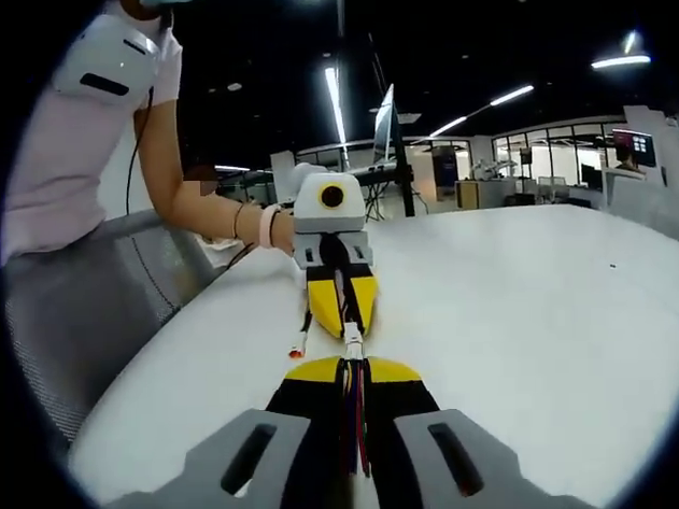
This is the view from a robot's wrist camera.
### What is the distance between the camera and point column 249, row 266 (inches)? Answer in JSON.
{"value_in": 16.0}

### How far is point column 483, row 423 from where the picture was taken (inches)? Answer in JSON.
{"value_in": 2.8}

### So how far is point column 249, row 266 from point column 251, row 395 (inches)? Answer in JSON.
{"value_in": 12.5}

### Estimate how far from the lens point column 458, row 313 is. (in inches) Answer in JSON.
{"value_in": 6.6}

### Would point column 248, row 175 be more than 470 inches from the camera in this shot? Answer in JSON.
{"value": false}

